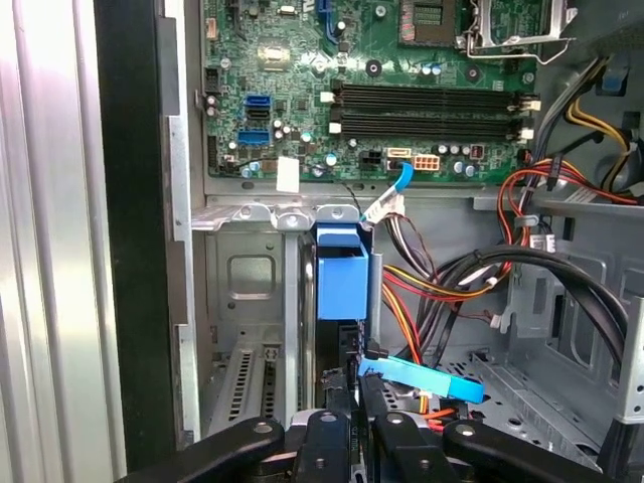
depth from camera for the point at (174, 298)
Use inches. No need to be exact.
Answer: Maybe 6 inches.
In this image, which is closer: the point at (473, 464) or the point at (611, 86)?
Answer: The point at (473, 464) is closer.
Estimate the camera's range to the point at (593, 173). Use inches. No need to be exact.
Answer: Roughly 13 inches.
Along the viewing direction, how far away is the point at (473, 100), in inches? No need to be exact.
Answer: Around 12 inches.
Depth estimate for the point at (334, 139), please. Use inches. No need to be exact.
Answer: 12 inches from the camera.
